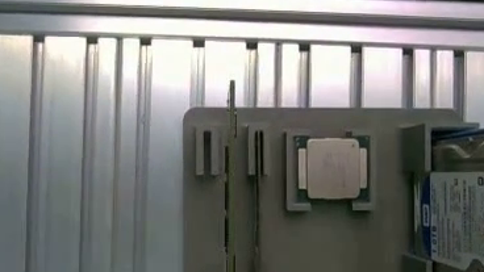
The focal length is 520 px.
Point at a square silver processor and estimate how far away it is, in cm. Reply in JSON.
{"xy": [332, 158], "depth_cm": 36.7}
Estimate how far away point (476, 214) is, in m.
0.294
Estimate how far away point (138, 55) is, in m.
0.388
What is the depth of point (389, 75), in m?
0.392
